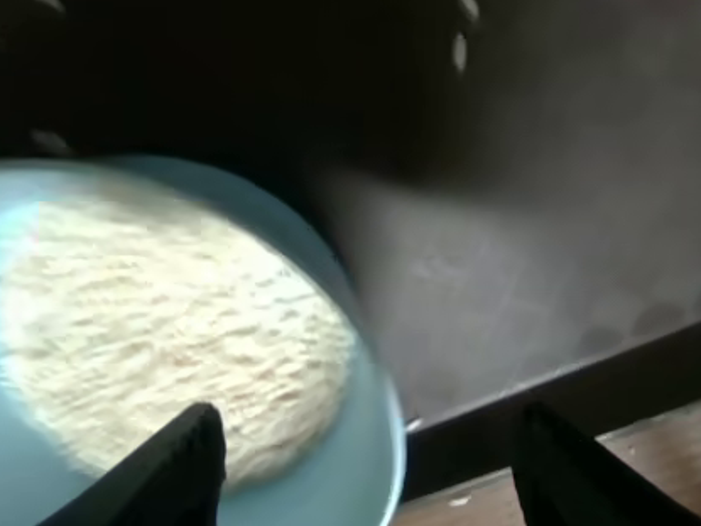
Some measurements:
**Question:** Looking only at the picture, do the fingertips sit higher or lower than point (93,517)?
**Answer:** higher

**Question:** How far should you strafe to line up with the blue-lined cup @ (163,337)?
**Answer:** left 0.052 m

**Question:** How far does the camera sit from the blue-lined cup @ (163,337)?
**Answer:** 0.142 m

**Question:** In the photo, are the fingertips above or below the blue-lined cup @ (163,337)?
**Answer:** below

